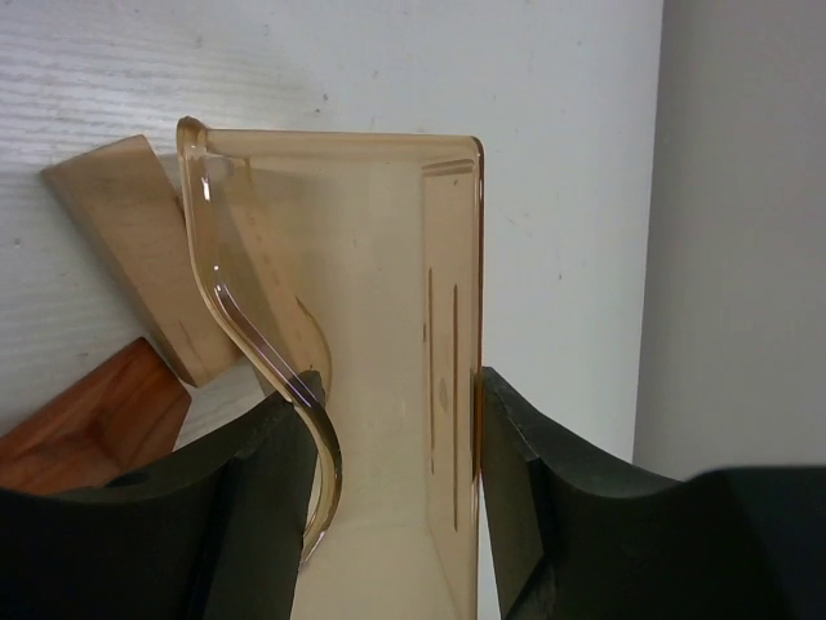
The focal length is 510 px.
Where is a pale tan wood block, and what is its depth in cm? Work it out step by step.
Pixel: (136, 246)
Endpoints: (89, 151), (233, 363)
Apparent size = √((233 − 89)² + (363 − 151)²) = 256 px
True size ≈ 7.4 cm
Depth = focal length × true size / apparent size = 510 × 7.4 / 256 = 14.7 cm
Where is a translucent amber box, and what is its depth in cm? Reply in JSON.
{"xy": [374, 258], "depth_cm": 17.3}
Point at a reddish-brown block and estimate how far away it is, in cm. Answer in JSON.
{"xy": [84, 413], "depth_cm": 14.3}
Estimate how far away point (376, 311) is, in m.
0.177
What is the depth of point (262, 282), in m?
0.154
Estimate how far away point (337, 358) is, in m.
0.175
